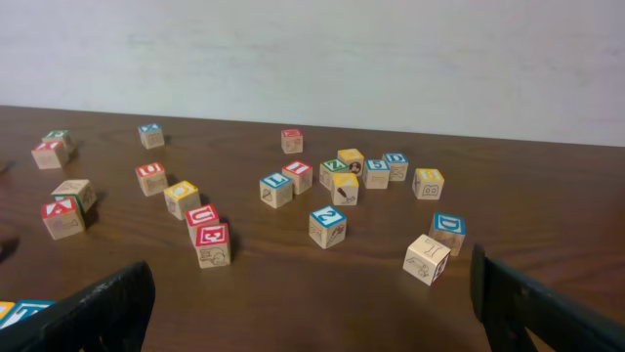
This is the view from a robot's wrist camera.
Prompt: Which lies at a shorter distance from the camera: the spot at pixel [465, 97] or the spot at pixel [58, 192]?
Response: the spot at pixel [58, 192]

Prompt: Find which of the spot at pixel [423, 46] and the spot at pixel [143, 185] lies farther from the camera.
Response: the spot at pixel [423, 46]

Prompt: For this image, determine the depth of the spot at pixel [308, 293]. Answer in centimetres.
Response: 29.1 centimeters

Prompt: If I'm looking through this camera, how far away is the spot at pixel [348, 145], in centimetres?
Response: 55.4 centimeters

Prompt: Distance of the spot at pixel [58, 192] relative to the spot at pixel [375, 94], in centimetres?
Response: 49.3 centimeters

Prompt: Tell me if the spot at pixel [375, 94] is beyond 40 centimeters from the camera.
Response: yes

